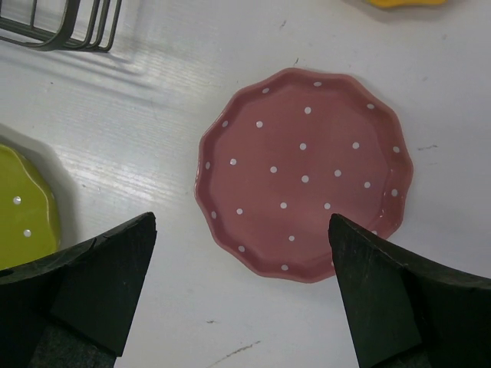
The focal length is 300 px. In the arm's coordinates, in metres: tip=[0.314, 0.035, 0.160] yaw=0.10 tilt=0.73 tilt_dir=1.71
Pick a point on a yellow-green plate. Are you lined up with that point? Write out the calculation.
Yellow-green plate: at (29, 224)
Spot straight below the gripper: (252, 180)
Error right in the picture ≈ -0.227 m
Error up in the picture ≈ -0.046 m
Picture right, in the arm's axes = (cos(yaw), sin(yaw)) = (cos(0.10), sin(0.10)) = (0.995, 0.100)
Picture up, in the arm's axes = (-sin(yaw), cos(yaw)) = (-0.100, 0.995)
Move = error right × picture right + error up × picture up = -0.227 × (0.995, 0.100) + (-0.046) × (-0.100, 0.995) = (-0.221, -0.068) m
Goal = tip + move = (0.314, 0.035) + (-0.221, -0.068) = (0.093, -0.033) m
Length of the move = √((-0.221)² + (-0.068)²) = 0.231 m
Lined up (within 0.02 m)? 0.231 ≥ 0.02, so no
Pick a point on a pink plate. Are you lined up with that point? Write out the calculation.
Pink plate: at (302, 149)
Spot straight below the gripper: (252, 180)
Error right in the picture ≈ 0.046 m
Error up in the picture ≈ 0.031 m
Picture right, in the arm's axes = (cos(yaw), sin(yaw)) = (cos(0.10), sin(0.10)) = (0.995, 0.100)
Picture up, in the arm's axes = (-sin(yaw), cos(yaw)) = (-0.100, 0.995)
Move = error right × picture right + error up × picture up = 0.046 × (0.995, 0.100) + 0.031 × (-0.100, 0.995) = (0.043, 0.035) m
Goal = tip + move = (0.314, 0.035) + (0.043, 0.035) = (0.357, 0.070) m
Length of the move = √(0.043² + 0.035²) = 0.055 m
Lined up (within 0.02 m)? 0.055 ≥ 0.02, so no
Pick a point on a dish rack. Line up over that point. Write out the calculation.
Dish rack: at (58, 38)
Spot straight below the gripper: (252, 180)
Error right in the picture ≈ -0.114 m
Error up in the picture ≈ 0.100 m
Picture right, in the arm's axes = (cos(yaw), sin(yaw)) = (cos(0.10), sin(0.10)) = (0.995, 0.100)
Picture up, in the arm's axes = (-sin(yaw), cos(yaw)) = (-0.100, 0.995)
Move = error right × picture right + error up × picture up = -0.114 × (0.995, 0.100) + 0.100 × (-0.100, 0.995) = (-0.123, 0.088) m
Goal = tip + move = (0.314, 0.035) + (-0.123, 0.088) = (0.191, 0.123) m
Length of the move = √((-0.123)² + 0.088²) = 0.151 m
Lined up before moving (within 0.02 m)? 0.151 ≥ 0.02, so no
